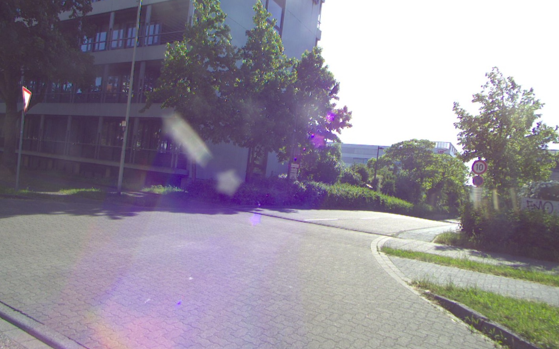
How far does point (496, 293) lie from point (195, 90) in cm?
1308

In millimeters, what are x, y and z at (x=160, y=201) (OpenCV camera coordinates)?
(-4513, 1001, 14745)

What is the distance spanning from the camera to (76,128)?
3089 centimetres

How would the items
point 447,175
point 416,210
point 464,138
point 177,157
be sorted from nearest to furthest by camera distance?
point 464,138 → point 177,157 → point 416,210 → point 447,175

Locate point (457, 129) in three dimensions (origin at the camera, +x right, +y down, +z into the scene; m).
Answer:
(8.65, -2.09, 19.23)

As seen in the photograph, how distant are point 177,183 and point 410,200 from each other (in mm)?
32036

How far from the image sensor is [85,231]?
7.76 metres

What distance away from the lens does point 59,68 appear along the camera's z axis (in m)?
15.6

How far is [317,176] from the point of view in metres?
28.2

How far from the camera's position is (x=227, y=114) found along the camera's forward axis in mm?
16460

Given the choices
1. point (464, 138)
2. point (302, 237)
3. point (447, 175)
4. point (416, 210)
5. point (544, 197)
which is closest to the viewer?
point (302, 237)

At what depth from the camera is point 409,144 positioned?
55.0 meters

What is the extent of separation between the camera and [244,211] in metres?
14.6

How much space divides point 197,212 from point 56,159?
72.5ft

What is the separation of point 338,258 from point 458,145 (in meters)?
15.7

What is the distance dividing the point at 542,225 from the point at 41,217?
1239 cm

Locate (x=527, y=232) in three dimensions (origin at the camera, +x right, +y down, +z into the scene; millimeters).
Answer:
(6683, 1526, 10570)

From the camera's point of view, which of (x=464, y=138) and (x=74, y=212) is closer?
(x=74, y=212)

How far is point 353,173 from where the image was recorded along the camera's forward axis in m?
33.0

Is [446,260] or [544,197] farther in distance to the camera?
[544,197]

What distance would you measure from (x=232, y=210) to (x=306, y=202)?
681 centimetres

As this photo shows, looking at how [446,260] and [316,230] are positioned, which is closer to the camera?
[446,260]

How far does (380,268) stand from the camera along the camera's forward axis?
6897mm
